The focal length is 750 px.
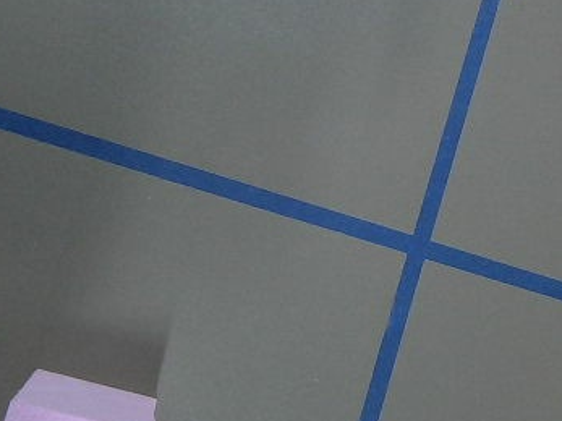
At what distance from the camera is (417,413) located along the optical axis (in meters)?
0.40

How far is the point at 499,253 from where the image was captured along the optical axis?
1.328 feet

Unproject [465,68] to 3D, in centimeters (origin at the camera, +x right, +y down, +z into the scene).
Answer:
(10.0, -7.6, 39.7)

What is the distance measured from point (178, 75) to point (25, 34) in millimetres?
77

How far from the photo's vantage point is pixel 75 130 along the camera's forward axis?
14.47 inches

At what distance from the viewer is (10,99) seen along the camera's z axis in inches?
14.26

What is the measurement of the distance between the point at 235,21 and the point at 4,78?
0.12m

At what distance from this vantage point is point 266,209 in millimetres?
384

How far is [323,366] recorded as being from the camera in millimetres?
392

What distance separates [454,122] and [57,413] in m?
0.24

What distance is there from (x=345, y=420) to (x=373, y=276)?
0.08 metres

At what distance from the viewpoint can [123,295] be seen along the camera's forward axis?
1.230ft

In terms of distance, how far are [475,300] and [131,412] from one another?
7.33 inches

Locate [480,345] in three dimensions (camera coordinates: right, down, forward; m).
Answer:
(0.107, 0.072, 0.405)

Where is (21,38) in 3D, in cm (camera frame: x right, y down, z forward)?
(-12.6, -8.4, 36.2)

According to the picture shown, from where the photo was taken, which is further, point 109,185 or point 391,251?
point 391,251

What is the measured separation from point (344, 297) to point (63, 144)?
16.1 centimetres

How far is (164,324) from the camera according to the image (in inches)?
14.91

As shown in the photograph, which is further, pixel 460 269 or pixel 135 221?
pixel 460 269

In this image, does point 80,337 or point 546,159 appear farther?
point 546,159

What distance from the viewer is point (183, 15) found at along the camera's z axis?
373 millimetres
